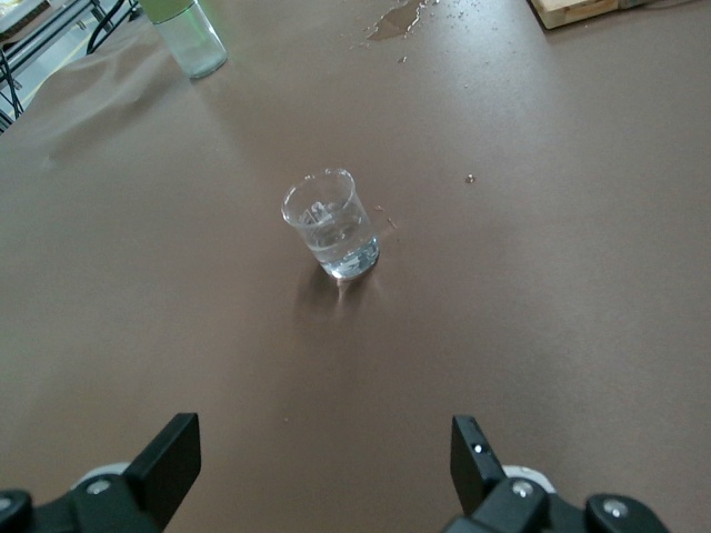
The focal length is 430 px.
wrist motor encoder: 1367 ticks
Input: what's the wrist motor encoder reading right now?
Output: it's reading 1367 ticks.
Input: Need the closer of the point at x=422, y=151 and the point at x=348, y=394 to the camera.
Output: point at x=348, y=394
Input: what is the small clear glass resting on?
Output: the glass is on a brown surface.
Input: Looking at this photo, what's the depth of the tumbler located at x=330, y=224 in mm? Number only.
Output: 274
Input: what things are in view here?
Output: a small clear glass, a bottle with a green top part, a wooden object, spilled liquid, some cables and black gripper fingers
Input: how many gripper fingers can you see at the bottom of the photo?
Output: two
